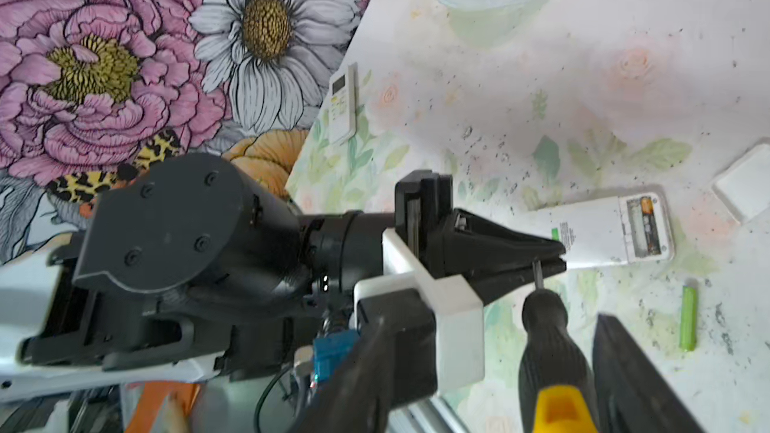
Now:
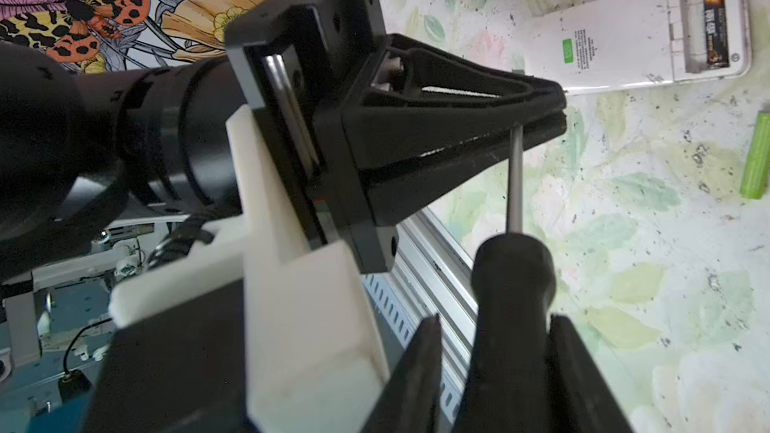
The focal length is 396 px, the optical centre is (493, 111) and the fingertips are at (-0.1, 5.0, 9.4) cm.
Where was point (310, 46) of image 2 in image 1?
[426, 202]
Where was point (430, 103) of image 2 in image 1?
[489, 237]
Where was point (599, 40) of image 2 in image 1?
[577, 231]
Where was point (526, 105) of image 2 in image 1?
[541, 248]
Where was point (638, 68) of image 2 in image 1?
[604, 252]
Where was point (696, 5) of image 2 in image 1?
[637, 212]
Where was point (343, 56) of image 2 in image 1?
[438, 212]
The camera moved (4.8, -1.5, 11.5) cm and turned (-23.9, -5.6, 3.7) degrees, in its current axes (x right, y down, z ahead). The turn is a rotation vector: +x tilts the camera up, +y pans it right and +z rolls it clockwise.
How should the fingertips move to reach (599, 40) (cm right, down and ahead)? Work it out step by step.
Match in image 1: (577, 231)
Lens distortion: small
With the camera's turn undone = (577, 231) rotated by (23.9, 5.6, -3.7) degrees = (618, 56)
Parallax in x = 618 − 599 = 19 px
Pixels from centre = 618 − 493 = 125 px
Depth = (focal length × move right − pixels from centre × move ahead) ÷ parallax = (396 × 4.8 − 125 × 11.5) ÷ 19 = (1900.8 − 1437.5) ÷ 19 = 463.3 ÷ 19 = 24.4 cm
Right of the camera ≈ 6.6 cm
Down from the camera ≈ -4.0 cm
Offset = (right, down, depth) − fingertips = (6.6, -4.0, 24.4) − (-0.1, 5.0, 9.4) = (6.7, -9.0, 15.0) cm
Would closing now pinch that exact spot? no
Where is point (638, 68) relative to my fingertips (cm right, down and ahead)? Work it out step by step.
Match in image 1: (604, 252)
Lens distortion: small
With the camera's turn undone = (604, 252) rotated by (23.9, 5.6, -3.7) degrees = (644, 74)
Parallax in x = 644 − 638 = 6 px, too small to triangulate
Depth ≈ 23.2 cm
Right of the camera = (x − centre x) × depth ÷ focal length = (638 − 493) × 23.2 ÷ 396 = 8.5 cm
Down from the camera = (y − centre y) × depth ÷ focal length = (68 − 111) × 23.2 ÷ 396 = -2.5 cm
Offset = (right, down, depth) − fingertips = (8.5, -2.5, 23.2) − (-0.1, 5.0, 9.4) = (8.6, -7.5, 13.8) cm
Would closing now pinch that exact spot? no
